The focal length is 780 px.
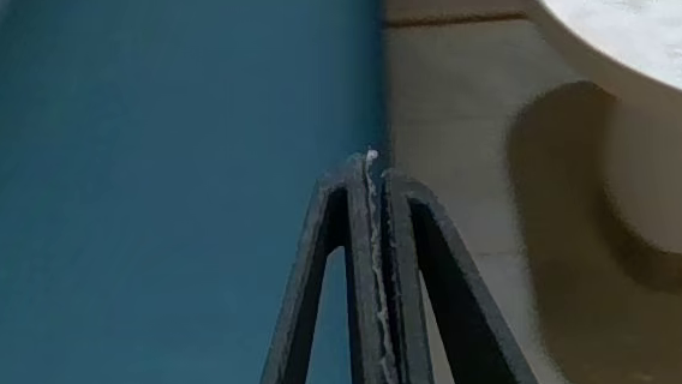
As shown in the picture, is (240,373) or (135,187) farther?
(135,187)

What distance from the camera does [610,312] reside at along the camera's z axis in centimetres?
117.8

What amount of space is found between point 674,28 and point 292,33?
0.589m

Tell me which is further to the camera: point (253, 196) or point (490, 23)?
point (490, 23)

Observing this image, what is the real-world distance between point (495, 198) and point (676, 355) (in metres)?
0.383

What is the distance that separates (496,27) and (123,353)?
1.282 metres

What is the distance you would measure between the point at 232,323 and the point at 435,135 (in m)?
0.911

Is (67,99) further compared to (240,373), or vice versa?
(67,99)

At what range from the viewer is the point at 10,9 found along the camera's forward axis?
104.1 cm

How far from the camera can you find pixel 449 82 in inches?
62.63

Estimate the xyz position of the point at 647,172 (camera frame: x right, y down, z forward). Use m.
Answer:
(0.406, -0.026, 1.068)

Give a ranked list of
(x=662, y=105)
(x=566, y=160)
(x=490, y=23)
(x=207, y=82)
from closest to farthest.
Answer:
(x=662, y=105), (x=207, y=82), (x=566, y=160), (x=490, y=23)

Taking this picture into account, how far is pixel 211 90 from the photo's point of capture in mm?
860

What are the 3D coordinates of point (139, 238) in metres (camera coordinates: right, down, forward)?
(-0.186, 0.042, 0.716)

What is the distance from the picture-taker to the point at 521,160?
1411 millimetres

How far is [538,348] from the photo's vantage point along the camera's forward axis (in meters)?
1.145

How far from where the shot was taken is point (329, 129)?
796 mm

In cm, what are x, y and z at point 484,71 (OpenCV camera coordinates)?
(28.5, -24.3, 160.4)

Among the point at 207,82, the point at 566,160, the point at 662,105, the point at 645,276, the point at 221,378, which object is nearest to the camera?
the point at 662,105

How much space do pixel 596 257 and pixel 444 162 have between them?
1.050ft

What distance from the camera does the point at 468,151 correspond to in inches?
56.73

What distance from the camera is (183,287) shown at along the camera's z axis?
0.669 m
